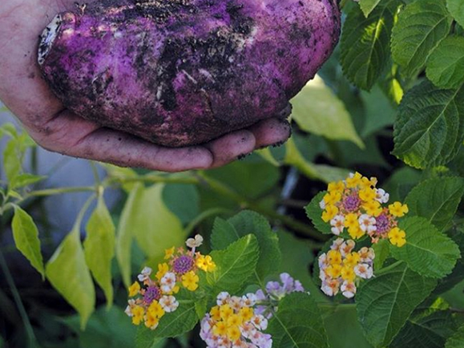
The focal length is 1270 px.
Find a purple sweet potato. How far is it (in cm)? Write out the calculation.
Location: (190, 55)
Edges: (46, 79), (339, 31)
Size in pixels = sqrt((339 - 46)^2 + (79 - 31)^2) = 297 px
True size ≈ 15.4 cm
Depth = focal length * true size / size in pixels = 1270 * 15.4 / 297 = 65.9 cm
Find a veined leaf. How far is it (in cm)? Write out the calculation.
Location: (72, 274)
Edges: (78, 216), (83, 327)
Size in pixels = sqrt((83 - 78)^2 + (327 - 216)^2) = 111 px
True size ≈ 6.6 cm
Depth = focal length * true size / size in pixels = 1270 * 6.6 / 111 = 75.5 cm
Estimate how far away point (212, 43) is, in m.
0.650
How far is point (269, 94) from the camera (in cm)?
65.6
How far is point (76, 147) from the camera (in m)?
0.702
